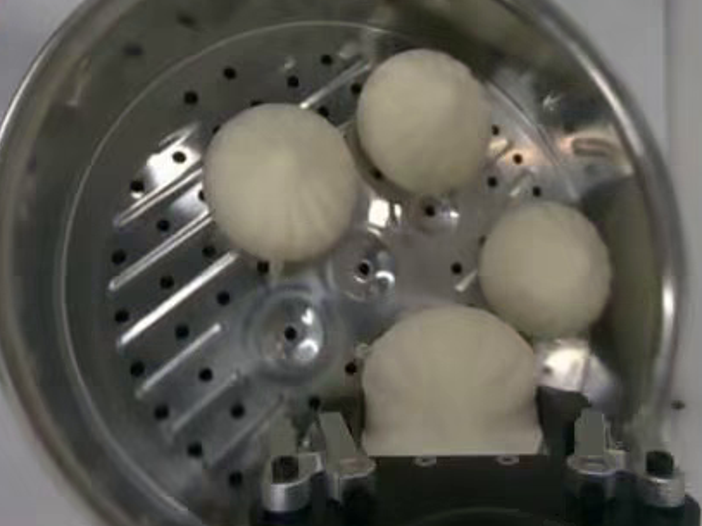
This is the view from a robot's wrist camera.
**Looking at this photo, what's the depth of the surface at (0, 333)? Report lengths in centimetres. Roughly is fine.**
Approximately 20 centimetres

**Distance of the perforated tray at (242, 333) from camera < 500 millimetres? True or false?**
True

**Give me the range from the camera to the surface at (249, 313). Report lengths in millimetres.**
Approximately 285 millimetres

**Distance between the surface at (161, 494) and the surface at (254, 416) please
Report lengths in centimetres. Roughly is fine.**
Approximately 5 centimetres

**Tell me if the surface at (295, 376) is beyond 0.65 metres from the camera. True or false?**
False

